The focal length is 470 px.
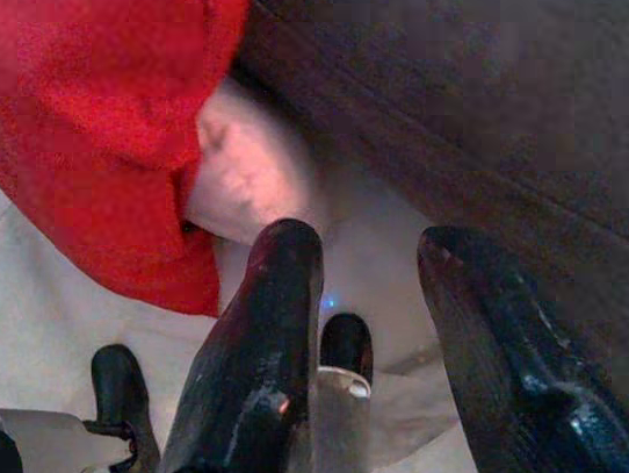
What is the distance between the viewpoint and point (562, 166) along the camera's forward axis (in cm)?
22.1

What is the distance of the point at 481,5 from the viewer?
0.208 metres

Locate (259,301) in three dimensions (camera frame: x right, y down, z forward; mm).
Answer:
(-8, 9, 69)

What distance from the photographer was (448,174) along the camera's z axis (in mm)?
266

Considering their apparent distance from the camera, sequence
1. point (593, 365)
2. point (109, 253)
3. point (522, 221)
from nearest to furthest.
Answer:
point (593, 365) → point (522, 221) → point (109, 253)

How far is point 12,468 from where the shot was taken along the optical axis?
366 millimetres

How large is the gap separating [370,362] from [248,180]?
384mm

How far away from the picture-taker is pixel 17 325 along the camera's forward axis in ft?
2.239

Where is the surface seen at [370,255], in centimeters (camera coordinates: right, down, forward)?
(7.7, 2.5, 64.4)

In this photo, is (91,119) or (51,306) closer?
(91,119)

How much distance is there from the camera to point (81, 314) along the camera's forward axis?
0.672 metres

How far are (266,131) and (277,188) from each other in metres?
0.045

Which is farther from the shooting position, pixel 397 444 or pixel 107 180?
pixel 397 444

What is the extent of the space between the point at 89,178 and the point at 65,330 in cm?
50.3

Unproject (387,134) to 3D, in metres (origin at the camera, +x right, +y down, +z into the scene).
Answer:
(0.043, -0.061, 0.276)

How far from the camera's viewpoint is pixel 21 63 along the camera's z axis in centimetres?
20.0

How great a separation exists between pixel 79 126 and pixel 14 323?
595 millimetres

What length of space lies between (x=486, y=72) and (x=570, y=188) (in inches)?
2.71

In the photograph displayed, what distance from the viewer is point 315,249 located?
3.66 inches

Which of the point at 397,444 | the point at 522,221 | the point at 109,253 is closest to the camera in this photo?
the point at 522,221

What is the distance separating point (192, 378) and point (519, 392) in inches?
1.67

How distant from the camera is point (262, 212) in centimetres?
34.9
